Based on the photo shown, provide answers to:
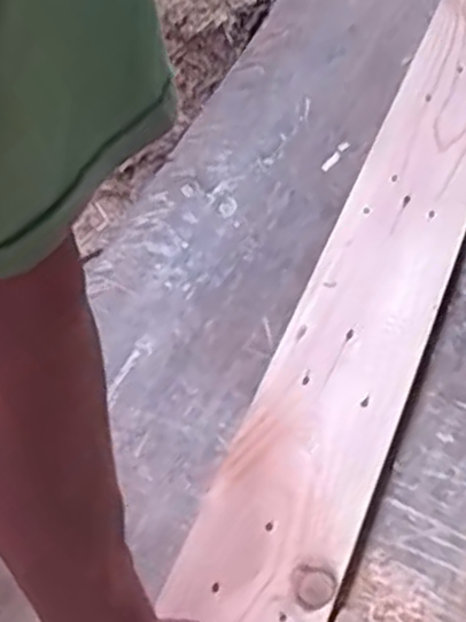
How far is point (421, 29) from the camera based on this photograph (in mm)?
754

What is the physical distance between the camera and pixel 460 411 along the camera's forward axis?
0.60m

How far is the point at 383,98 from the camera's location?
0.74m

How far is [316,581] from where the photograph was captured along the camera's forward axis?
52.9cm

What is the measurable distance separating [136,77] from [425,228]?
375 millimetres

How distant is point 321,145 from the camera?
735 mm

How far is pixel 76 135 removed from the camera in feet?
1.02

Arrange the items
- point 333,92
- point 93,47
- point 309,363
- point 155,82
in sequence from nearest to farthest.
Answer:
1. point 93,47
2. point 155,82
3. point 309,363
4. point 333,92

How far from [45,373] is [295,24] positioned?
1.777ft

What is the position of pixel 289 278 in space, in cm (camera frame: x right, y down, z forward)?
(4.4, -2.6, 66.0)

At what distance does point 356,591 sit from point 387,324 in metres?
0.18

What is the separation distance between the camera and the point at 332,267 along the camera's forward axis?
2.102 feet

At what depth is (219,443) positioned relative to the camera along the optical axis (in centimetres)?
60.0

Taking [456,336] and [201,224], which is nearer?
[456,336]

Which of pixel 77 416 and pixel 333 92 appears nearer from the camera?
pixel 77 416

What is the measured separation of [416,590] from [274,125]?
0.39m

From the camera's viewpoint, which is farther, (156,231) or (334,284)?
(156,231)

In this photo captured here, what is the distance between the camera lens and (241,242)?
2.248 ft

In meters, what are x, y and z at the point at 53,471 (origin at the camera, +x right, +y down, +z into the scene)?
(-0.079, 0.070, 0.390)

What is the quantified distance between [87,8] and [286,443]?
357mm

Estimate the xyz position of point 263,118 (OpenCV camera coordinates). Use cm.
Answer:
(2.7, -16.8, 73.6)

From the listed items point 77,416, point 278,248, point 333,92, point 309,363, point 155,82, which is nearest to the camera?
point 155,82

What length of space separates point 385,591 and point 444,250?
247 millimetres
